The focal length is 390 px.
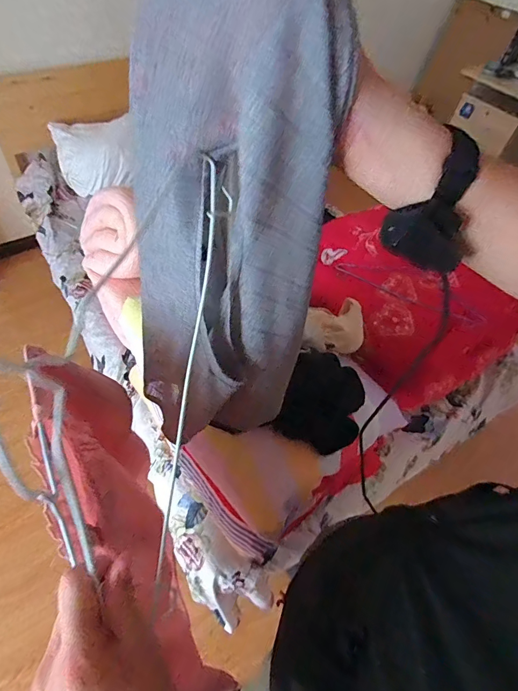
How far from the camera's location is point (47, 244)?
151.9 cm

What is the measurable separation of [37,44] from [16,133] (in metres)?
0.355

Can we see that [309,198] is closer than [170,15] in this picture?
No

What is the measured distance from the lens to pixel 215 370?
43.5 cm

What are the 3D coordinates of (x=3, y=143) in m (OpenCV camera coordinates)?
(-1.132, -0.888, 1.661)

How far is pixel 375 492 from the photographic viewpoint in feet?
3.721

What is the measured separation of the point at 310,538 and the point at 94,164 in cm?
158.7

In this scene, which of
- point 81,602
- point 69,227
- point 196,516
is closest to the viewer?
point 81,602

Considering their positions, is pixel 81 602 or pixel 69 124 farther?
pixel 69 124

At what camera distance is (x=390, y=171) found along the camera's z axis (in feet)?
1.045

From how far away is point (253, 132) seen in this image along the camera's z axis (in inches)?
10.91

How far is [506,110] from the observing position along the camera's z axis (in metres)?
2.306

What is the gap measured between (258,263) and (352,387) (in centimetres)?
54.6

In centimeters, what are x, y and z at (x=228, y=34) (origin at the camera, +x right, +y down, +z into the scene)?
(-2.1, -20.4, 25.9)

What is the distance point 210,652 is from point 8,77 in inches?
83.69

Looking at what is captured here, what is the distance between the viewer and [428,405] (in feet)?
4.043

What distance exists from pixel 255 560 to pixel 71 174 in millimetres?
1632

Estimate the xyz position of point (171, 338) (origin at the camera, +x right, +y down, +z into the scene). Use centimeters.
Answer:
(-10.0, -0.8, 43.9)

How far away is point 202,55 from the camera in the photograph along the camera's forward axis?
27.1 cm

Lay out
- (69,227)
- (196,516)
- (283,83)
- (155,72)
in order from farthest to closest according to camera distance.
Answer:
(69,227) > (196,516) > (155,72) > (283,83)

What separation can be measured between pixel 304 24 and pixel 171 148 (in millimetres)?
126

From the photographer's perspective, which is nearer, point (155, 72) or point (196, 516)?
point (155, 72)

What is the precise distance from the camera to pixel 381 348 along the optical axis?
1037 mm
